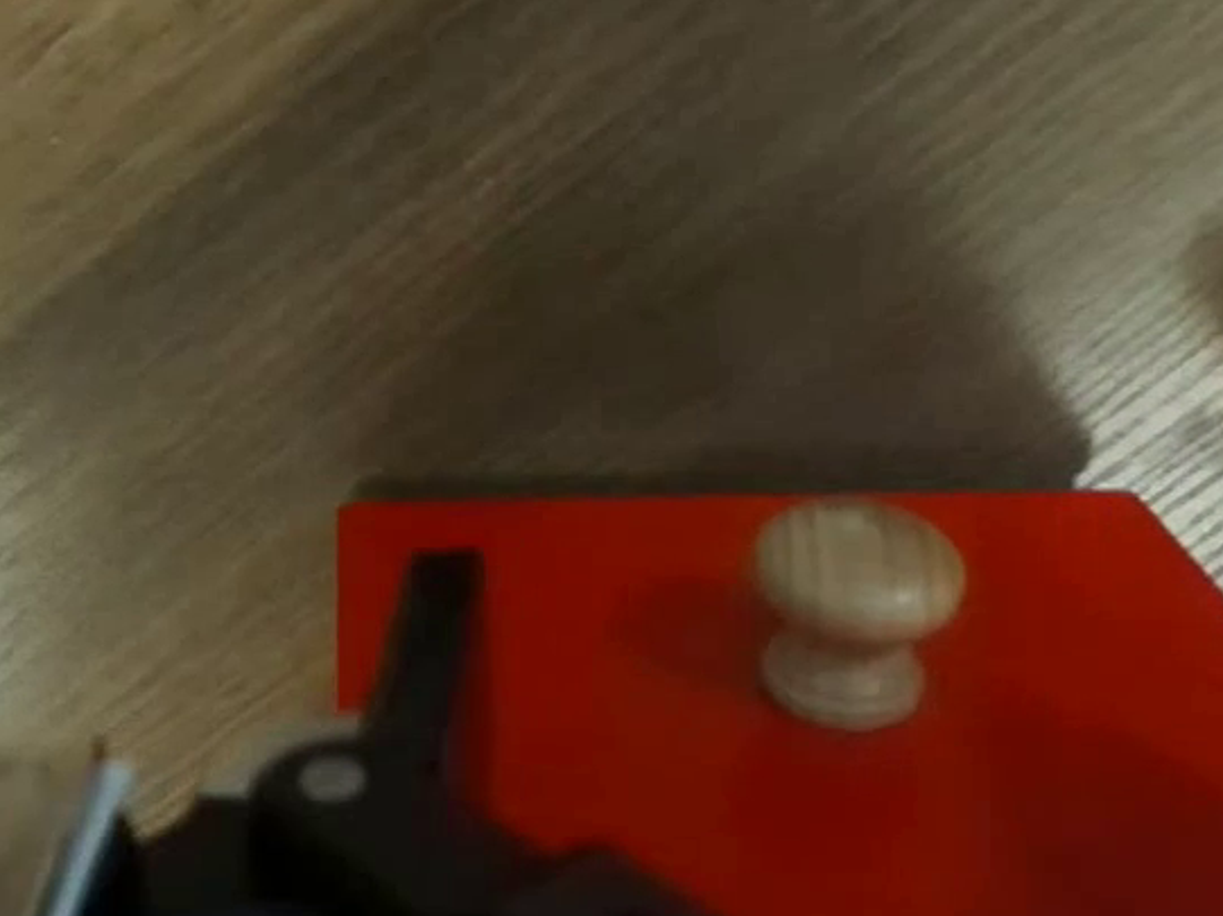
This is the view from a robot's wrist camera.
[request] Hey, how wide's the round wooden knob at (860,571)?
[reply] 1.9 centimeters
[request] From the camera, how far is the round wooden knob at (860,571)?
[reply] 18.0 centimeters
